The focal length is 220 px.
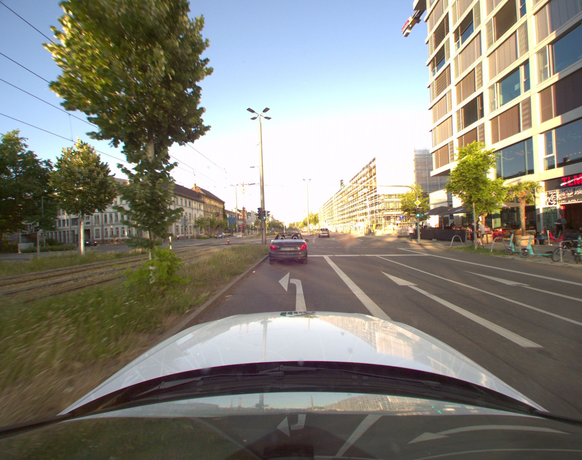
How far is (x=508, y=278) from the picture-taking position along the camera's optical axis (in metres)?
6.37

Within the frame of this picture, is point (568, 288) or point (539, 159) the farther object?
point (539, 159)

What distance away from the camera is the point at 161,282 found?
4446 mm

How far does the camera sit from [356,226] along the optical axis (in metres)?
47.2

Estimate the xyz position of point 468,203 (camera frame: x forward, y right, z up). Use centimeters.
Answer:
(1419, 1129, 163)

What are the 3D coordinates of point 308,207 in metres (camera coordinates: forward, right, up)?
(48.61, 2.95, 4.73)

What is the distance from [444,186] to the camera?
14.5m

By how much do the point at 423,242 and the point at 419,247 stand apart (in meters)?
4.88

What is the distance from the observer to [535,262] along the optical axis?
9172 millimetres

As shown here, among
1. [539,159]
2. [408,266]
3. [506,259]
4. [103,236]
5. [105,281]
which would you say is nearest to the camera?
[105,281]

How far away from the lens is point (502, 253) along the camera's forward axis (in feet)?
37.7

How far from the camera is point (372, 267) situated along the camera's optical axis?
334 inches

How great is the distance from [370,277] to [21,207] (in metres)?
59.3

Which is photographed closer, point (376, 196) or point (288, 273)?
point (288, 273)

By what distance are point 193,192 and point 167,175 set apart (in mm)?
76080

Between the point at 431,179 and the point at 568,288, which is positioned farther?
the point at 431,179

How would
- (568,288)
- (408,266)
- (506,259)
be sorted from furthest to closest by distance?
(506,259) → (408,266) → (568,288)

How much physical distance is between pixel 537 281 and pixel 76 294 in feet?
36.4

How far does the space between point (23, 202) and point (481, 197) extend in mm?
56639

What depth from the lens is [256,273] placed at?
7506 millimetres

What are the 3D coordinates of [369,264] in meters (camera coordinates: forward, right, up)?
(9.02, 3.06, -1.48)

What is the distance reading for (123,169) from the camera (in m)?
4.33

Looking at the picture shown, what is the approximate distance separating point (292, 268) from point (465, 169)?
39.6ft
